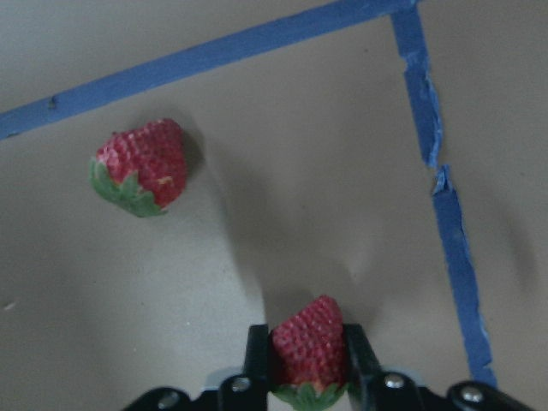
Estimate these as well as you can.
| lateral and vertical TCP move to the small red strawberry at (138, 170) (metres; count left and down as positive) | [0.06, -0.07] |
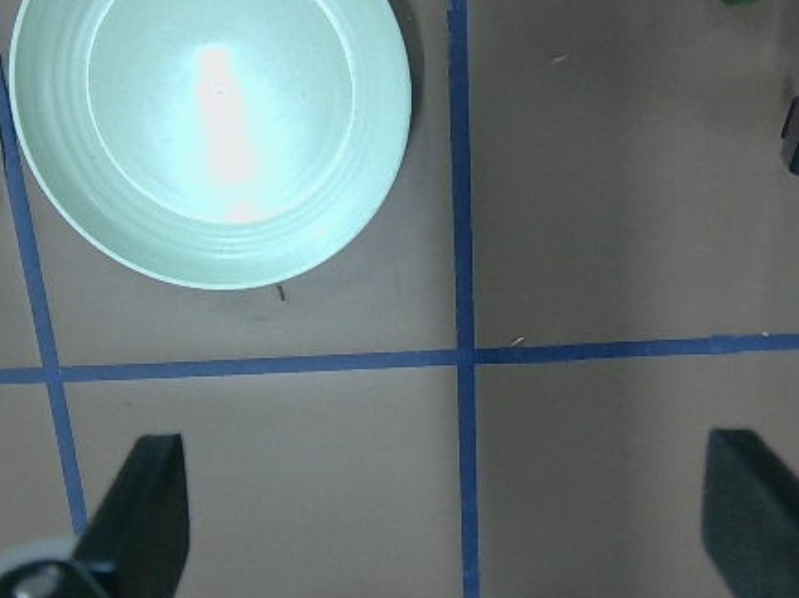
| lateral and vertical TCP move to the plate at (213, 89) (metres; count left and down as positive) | [0.10, -0.05] |
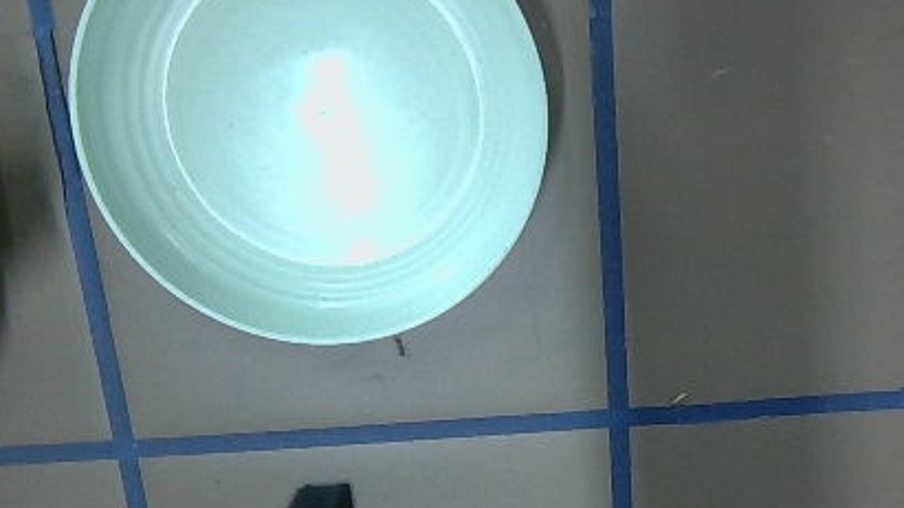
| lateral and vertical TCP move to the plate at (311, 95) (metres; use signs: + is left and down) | [0.14, -0.05] |
